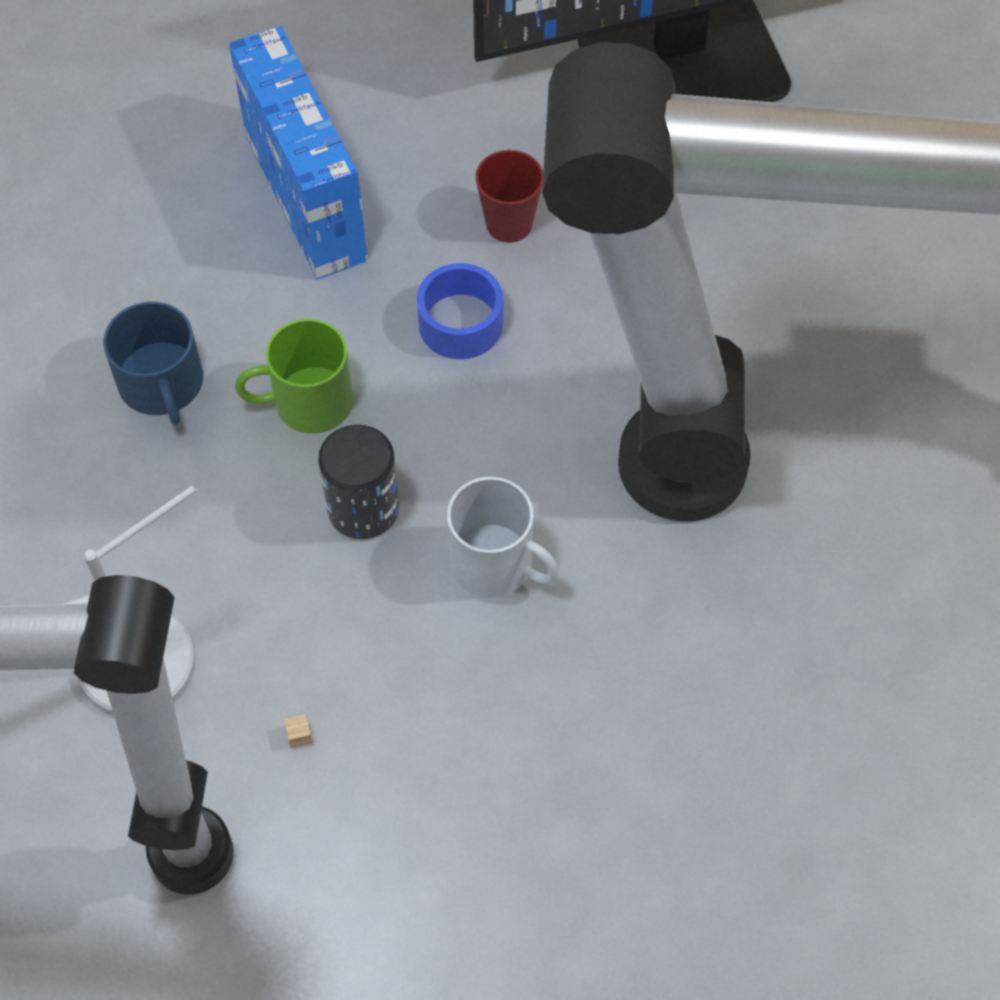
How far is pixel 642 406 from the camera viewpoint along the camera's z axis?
1803mm

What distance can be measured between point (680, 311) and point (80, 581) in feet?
2.200

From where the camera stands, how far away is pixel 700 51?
2169 millimetres

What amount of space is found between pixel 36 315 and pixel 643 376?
70.2 cm

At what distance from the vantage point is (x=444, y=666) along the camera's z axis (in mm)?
1807

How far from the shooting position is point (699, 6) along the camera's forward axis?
208.7 centimetres

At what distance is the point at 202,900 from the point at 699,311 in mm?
700

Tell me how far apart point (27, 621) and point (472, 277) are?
83.2 centimetres

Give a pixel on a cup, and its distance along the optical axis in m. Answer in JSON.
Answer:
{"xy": [509, 193], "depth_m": 2.055}

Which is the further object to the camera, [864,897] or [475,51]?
[475,51]

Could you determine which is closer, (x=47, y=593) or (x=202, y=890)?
(x=202, y=890)

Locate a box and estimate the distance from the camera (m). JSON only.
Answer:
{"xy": [300, 152], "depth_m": 1.911}

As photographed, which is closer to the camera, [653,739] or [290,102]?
[653,739]

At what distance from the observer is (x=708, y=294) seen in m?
2.017

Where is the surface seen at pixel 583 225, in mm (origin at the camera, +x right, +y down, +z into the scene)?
(67, -219, 1475)

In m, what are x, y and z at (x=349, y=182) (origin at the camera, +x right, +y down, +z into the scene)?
(-0.155, -0.327, 1.909)

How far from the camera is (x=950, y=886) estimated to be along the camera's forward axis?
67.00 inches

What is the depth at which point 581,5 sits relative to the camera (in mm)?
2029

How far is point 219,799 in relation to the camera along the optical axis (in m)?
1.743
